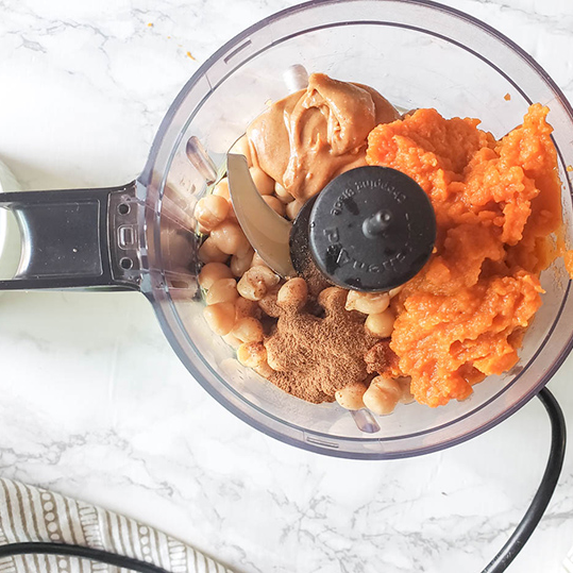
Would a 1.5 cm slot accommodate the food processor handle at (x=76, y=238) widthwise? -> No.
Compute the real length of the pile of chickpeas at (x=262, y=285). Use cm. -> ~10.9 cm.
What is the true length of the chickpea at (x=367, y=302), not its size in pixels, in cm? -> ~1.6 cm.
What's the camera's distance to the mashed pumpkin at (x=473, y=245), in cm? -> ~34.0 cm.
